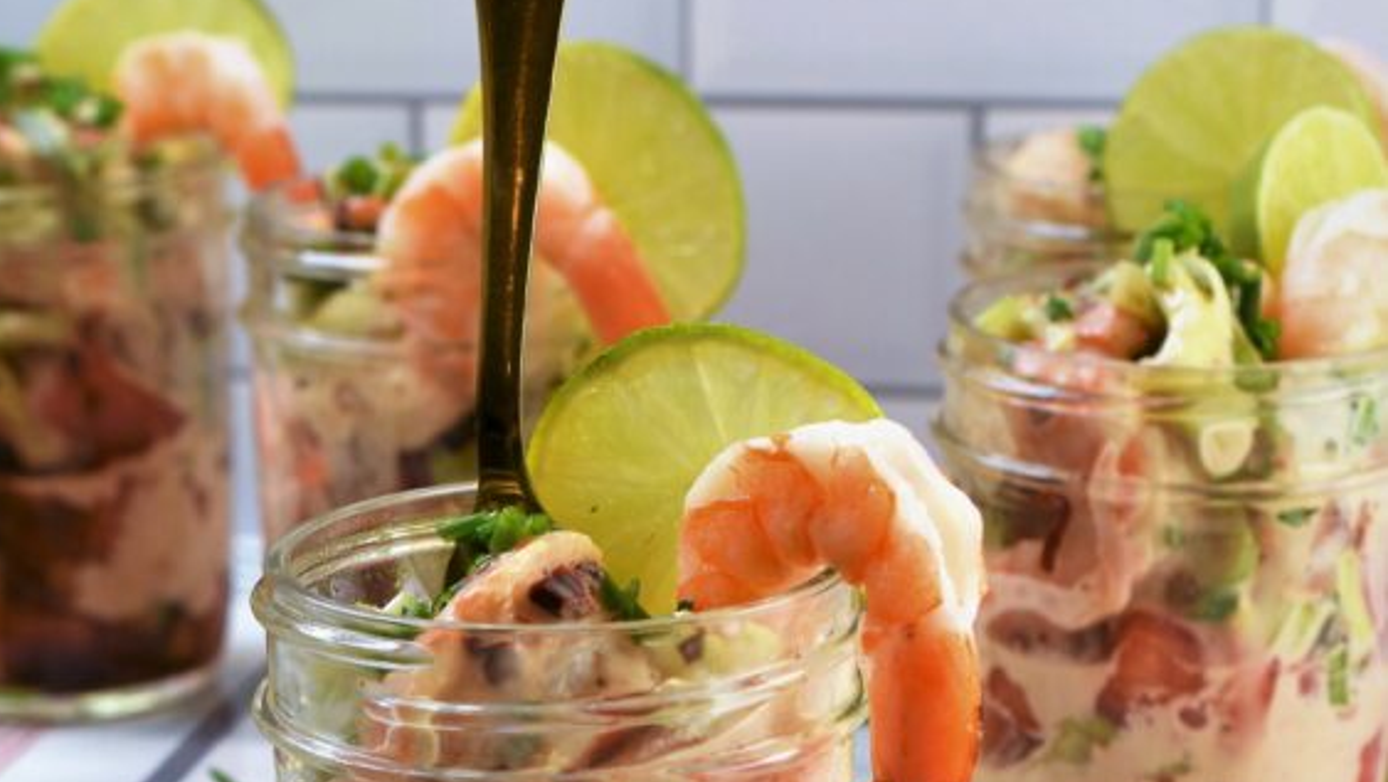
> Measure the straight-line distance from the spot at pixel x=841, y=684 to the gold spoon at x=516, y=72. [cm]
8.8 cm
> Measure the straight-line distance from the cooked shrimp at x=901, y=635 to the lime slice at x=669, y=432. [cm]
5.3 cm
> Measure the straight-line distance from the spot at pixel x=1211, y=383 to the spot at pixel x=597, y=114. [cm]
14.3 cm
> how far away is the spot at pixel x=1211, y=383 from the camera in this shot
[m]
0.742 m
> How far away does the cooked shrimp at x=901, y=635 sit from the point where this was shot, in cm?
59.7 cm
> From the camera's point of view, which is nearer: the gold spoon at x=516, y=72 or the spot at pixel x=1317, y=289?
the gold spoon at x=516, y=72
